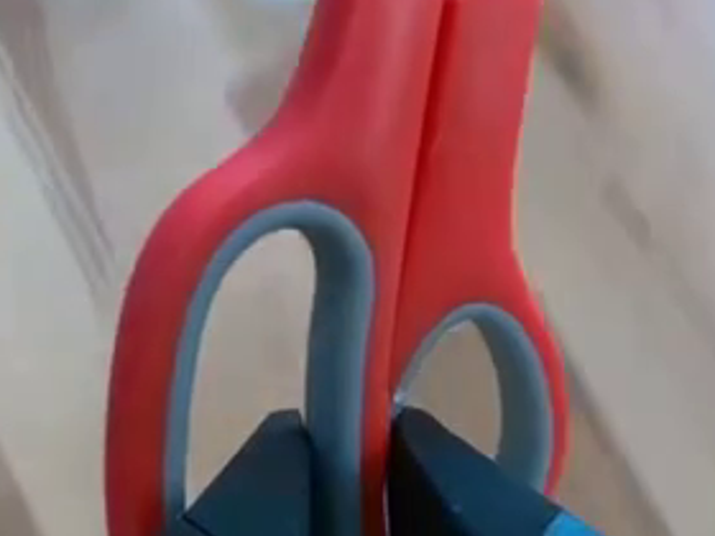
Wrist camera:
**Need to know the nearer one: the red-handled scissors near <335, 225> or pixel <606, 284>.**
the red-handled scissors near <335, 225>

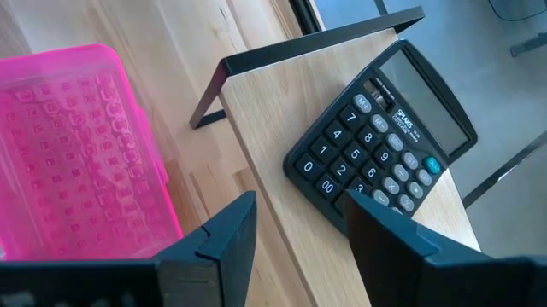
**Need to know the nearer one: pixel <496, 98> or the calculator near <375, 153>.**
the calculator near <375, 153>

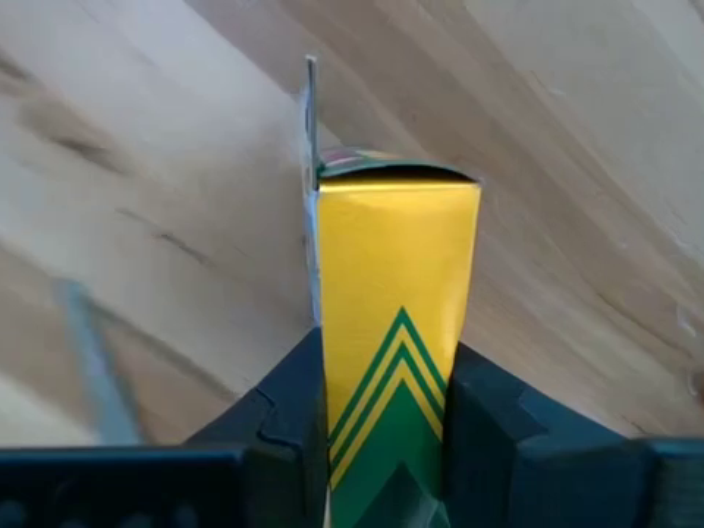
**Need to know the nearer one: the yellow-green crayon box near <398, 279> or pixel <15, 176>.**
the yellow-green crayon box near <398, 279>

